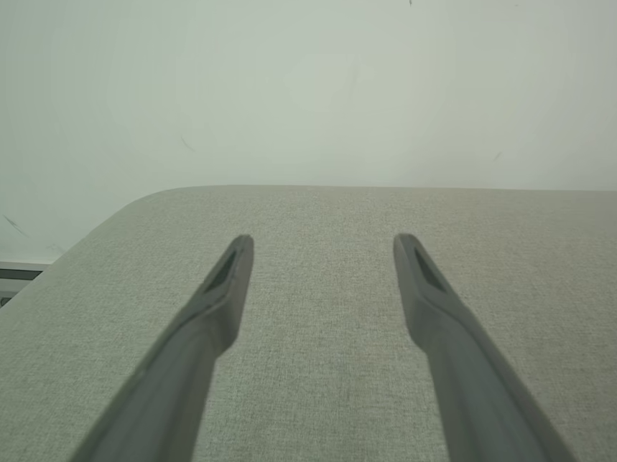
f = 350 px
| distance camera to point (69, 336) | 28.1 centimetres |
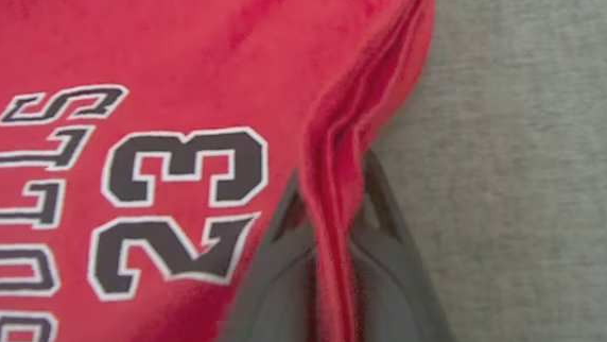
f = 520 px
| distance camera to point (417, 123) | 11.5 centimetres |
